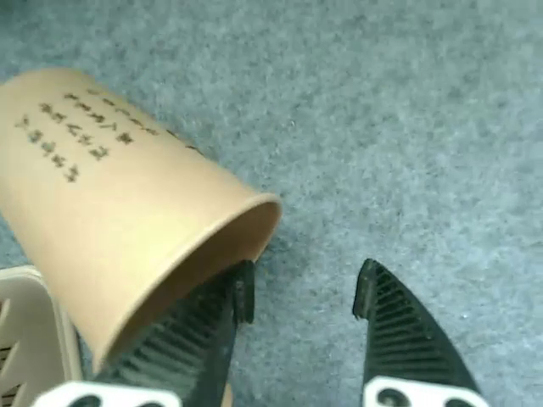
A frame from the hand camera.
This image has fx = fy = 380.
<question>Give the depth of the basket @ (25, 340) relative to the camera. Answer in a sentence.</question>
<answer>The basket @ (25, 340) is at a depth of 5.7 inches.</answer>
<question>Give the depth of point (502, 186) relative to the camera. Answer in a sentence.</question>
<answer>Point (502, 186) is at a depth of 5.9 inches.</answer>
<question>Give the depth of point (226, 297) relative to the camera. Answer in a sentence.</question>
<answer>Point (226, 297) is at a depth of 4.3 inches.</answer>
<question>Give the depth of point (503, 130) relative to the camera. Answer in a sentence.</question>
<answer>Point (503, 130) is at a depth of 6.0 inches.</answer>
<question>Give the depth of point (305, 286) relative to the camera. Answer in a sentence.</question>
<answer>Point (305, 286) is at a depth of 6.3 inches.</answer>
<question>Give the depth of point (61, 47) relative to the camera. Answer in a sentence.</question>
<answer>Point (61, 47) is at a depth of 7.0 inches.</answer>
